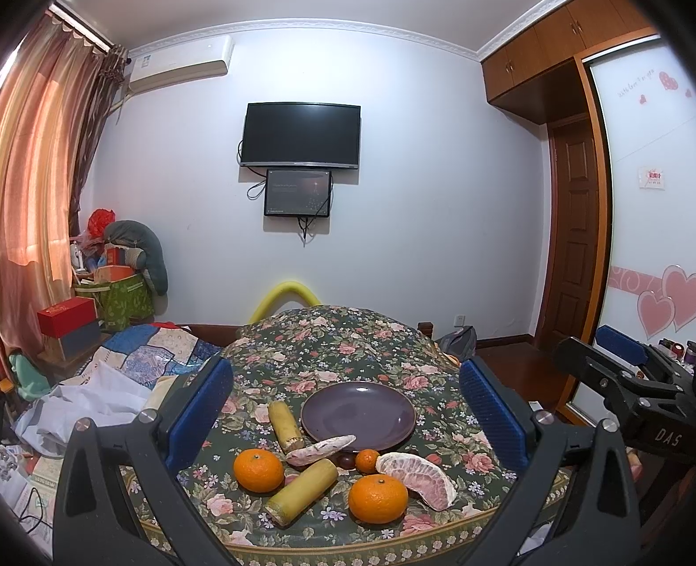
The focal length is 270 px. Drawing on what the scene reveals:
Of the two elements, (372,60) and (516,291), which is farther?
(516,291)

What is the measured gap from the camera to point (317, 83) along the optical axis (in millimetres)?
1457

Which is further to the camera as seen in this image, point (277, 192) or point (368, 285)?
point (368, 285)

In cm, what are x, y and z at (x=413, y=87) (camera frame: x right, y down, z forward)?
(47.5, -139.9, 154.5)

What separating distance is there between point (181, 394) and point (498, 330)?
2.437m

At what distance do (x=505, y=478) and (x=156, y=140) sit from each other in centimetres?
228.9

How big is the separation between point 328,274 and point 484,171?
4.580 ft

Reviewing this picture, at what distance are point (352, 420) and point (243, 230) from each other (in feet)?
4.776

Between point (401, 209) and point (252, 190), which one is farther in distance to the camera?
point (401, 209)

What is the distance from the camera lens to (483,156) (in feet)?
5.651

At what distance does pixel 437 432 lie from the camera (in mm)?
388

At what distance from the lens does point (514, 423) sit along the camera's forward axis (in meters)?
0.067

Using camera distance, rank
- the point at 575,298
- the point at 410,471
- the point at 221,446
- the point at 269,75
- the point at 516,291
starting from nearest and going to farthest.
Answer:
1. the point at 410,471
2. the point at 221,446
3. the point at 269,75
4. the point at 575,298
5. the point at 516,291

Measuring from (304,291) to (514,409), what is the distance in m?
1.663

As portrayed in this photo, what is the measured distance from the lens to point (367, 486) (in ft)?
0.757

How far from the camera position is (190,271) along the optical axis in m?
1.587

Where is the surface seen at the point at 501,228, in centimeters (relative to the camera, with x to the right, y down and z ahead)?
(120.7, -42.8, 186.1)

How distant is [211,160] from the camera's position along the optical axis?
1.465m

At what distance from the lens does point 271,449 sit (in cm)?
33.2

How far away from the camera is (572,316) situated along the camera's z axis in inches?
62.08

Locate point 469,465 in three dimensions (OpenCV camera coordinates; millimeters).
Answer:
(180, 270, 305)

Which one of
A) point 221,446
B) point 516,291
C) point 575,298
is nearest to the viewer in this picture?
point 221,446

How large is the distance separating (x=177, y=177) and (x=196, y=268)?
2.076 feet
